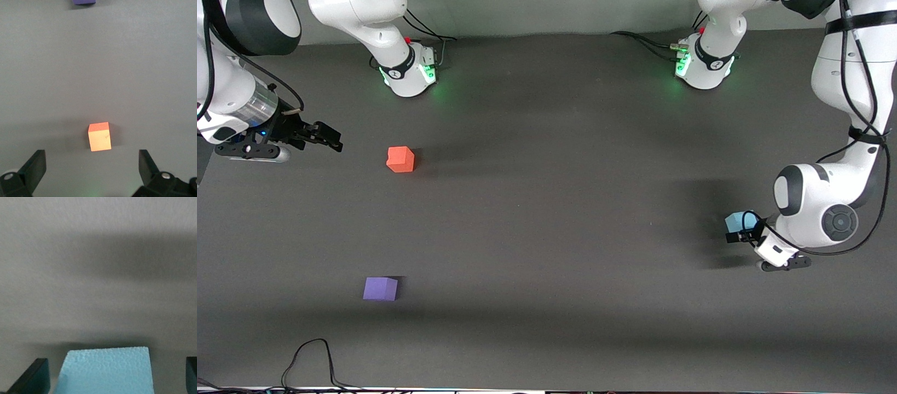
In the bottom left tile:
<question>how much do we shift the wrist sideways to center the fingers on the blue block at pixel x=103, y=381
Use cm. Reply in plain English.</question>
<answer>Compared with the fingertips, the blue block at pixel x=103, y=381 sits off to the side by 0.7 centimetres left.</answer>
